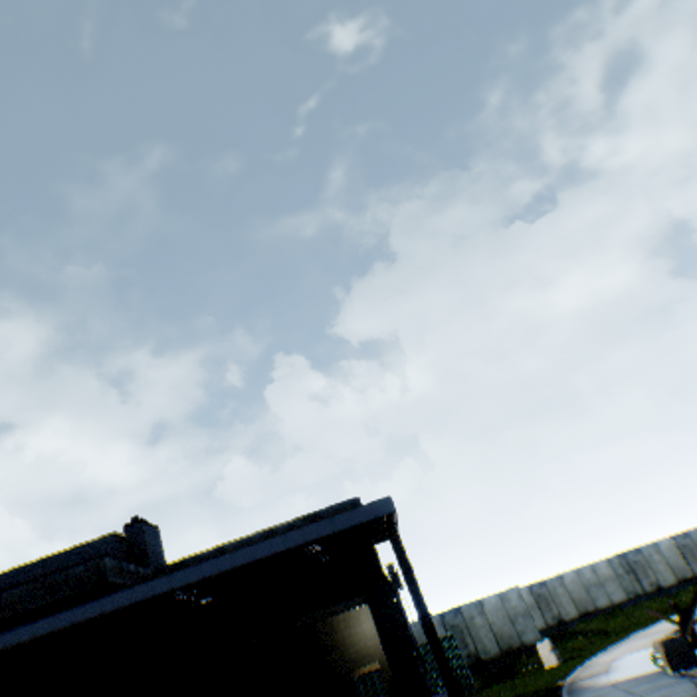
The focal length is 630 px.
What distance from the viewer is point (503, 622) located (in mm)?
41385

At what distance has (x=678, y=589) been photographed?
53243mm

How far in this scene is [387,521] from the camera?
1938cm

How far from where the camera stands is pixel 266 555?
17888 mm

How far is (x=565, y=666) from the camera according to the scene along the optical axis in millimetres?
31417

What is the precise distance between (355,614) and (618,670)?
9.70 metres

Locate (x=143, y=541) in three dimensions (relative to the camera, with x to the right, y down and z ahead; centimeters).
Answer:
(-790, 707, 2397)

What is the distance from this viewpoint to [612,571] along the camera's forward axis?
53842mm

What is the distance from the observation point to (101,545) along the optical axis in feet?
74.8

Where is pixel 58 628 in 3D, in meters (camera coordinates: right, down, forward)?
(-8.05, 7.51, 17.43)

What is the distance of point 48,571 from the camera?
22.6m

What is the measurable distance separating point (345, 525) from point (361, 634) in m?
13.2

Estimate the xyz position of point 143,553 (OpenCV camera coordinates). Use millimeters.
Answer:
(-7839, 7443, 23832)

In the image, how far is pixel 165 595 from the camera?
63.4ft
